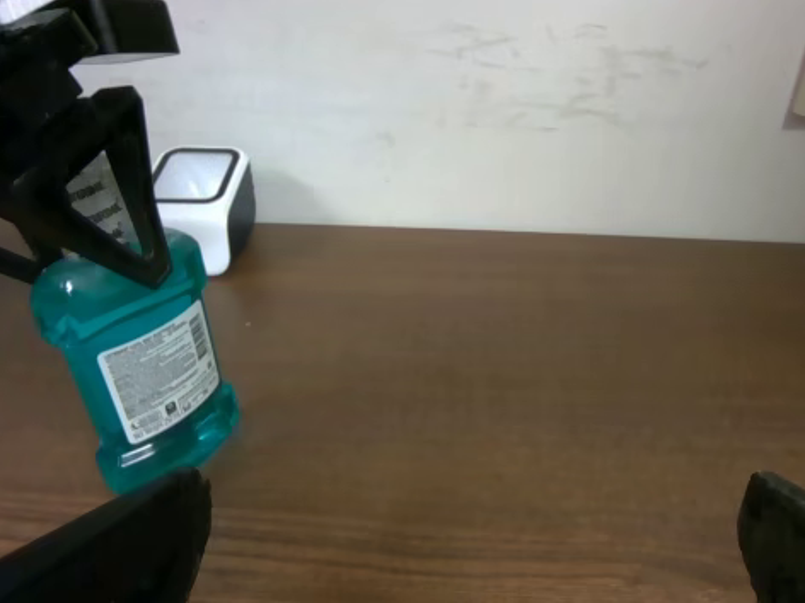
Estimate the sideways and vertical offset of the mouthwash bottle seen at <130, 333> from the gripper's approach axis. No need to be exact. 16 centimetres left, then 5 centimetres down.
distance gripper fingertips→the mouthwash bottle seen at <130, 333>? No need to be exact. 23 centimetres.
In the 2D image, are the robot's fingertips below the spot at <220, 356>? Yes.
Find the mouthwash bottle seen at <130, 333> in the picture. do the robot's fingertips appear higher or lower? Lower.
